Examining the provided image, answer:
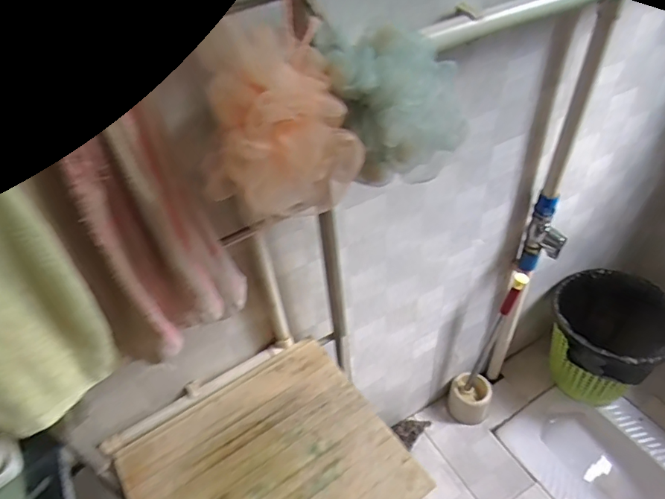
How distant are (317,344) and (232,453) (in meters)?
0.219

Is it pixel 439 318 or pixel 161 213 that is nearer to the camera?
pixel 161 213

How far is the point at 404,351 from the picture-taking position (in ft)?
3.758

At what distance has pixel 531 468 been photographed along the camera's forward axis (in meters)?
1.296

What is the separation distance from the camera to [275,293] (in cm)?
73.7

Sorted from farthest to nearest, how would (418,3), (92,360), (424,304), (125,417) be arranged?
1. (424,304)
2. (125,417)
3. (418,3)
4. (92,360)

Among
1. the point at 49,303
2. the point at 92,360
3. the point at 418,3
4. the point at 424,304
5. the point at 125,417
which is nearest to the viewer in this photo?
the point at 49,303

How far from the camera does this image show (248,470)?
0.682 m

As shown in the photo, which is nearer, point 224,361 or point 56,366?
point 56,366

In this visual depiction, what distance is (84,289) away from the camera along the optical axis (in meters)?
0.469

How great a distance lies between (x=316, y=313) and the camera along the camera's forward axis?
845 mm

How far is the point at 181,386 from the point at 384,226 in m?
0.424

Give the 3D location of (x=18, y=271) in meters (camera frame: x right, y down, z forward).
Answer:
(-0.281, 0.020, 0.429)

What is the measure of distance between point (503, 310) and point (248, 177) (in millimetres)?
872

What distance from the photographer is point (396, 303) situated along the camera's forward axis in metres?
0.986

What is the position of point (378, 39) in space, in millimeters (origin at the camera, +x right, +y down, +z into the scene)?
(49, -222, 506)

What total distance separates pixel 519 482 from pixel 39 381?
118.2 cm

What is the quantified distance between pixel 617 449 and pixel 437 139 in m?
1.260

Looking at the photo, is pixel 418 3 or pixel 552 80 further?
pixel 552 80

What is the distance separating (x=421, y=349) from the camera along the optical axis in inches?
46.48

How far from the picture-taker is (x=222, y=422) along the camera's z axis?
2.403 feet

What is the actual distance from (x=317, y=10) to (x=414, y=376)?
3.291 feet

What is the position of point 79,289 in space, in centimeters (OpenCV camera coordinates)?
(-24.5, 3.9, 46.4)
